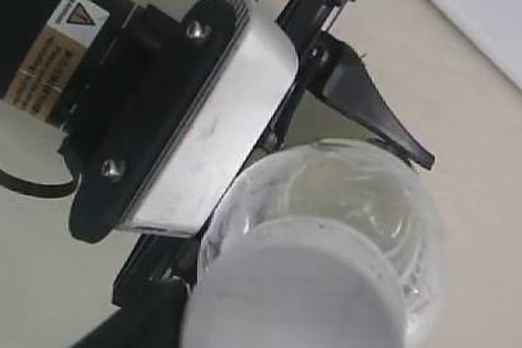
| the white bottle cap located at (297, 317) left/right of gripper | left |
